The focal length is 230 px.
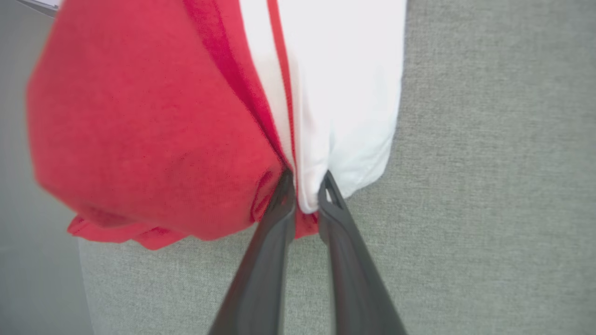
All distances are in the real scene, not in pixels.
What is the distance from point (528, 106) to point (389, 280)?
0.406 feet

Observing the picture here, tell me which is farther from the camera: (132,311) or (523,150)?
(132,311)

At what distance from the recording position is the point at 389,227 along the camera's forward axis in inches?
5.12

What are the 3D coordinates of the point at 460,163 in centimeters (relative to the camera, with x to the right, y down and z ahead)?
(9.0, 0.2, 12.3)

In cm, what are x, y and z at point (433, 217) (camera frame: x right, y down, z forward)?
(7.7, 3.2, 12.7)

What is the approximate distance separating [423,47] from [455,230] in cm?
10.4

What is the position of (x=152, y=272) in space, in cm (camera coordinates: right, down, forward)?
(-9.9, 7.7, 15.2)

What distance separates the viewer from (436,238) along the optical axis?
0.128 meters

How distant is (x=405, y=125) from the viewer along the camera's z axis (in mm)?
125

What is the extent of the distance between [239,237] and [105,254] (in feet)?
0.350

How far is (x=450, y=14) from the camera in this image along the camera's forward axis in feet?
0.392

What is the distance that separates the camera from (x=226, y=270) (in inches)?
5.66

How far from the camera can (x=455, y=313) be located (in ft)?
0.432

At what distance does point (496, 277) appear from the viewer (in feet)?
0.417

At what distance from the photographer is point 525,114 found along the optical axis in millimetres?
118

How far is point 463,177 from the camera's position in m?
0.124

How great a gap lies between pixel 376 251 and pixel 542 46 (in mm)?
146

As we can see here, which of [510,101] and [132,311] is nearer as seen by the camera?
[510,101]

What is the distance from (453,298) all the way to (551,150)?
0.329 feet

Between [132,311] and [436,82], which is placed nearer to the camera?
[436,82]

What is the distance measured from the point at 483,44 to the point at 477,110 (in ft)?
0.117
